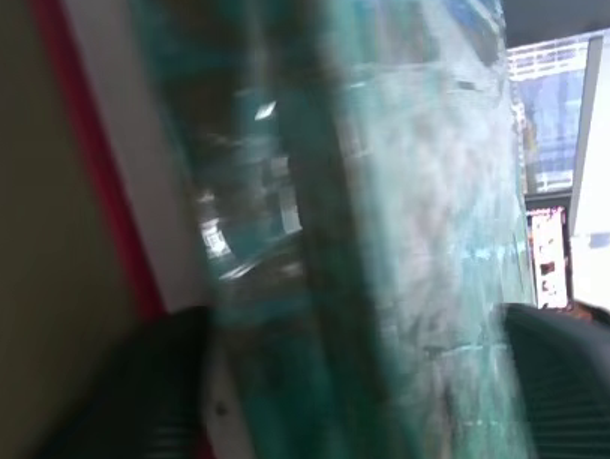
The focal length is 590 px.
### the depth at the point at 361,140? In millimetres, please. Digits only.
71

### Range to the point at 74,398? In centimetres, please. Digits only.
7.5

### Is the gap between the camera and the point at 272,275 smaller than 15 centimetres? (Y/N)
Y

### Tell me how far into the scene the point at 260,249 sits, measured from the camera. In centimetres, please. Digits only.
7.8

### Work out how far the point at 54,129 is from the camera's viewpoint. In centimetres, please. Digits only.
8.3

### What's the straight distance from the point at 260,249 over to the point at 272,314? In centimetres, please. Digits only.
0.9

